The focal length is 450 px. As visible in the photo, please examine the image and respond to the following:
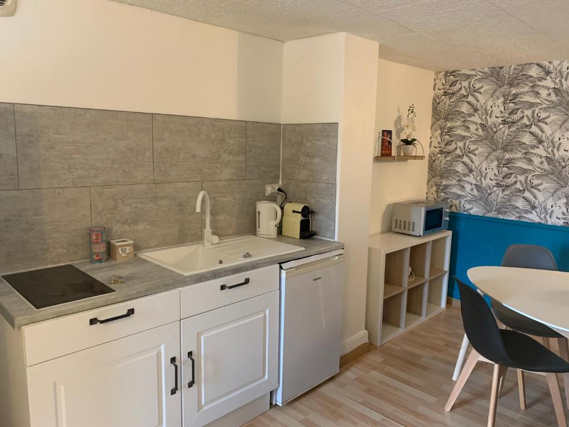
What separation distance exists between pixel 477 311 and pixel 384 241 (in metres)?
1.48

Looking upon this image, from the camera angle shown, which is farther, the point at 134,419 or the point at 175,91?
the point at 175,91

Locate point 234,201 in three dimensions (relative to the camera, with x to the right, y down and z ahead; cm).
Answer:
(-33, -8, 299)

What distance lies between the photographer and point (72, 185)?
87.6 inches

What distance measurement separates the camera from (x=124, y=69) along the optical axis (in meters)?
2.34

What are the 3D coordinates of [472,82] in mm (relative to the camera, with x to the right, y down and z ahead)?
(1678, -1171, 3992)

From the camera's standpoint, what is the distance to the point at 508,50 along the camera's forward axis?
319 centimetres

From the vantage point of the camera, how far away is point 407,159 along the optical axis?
382 centimetres

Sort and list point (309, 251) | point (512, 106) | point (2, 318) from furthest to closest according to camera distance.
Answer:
point (512, 106) > point (309, 251) > point (2, 318)

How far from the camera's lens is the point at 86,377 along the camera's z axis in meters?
1.78

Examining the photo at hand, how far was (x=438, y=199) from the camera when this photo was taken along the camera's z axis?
173 inches

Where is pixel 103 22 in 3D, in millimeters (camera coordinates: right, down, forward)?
(-906, -953, 2229)

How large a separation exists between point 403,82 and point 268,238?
194cm

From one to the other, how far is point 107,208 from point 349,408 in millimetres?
1794

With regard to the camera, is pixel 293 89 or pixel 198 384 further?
pixel 293 89

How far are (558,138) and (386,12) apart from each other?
83.5 inches

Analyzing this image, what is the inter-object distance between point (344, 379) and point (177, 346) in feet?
4.47

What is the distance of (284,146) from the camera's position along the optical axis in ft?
10.5

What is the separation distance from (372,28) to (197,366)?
7.06 ft

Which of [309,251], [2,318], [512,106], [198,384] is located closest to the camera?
[2,318]

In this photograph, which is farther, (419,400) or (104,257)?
(419,400)

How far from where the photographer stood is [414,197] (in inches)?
169

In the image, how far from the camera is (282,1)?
2.23 m
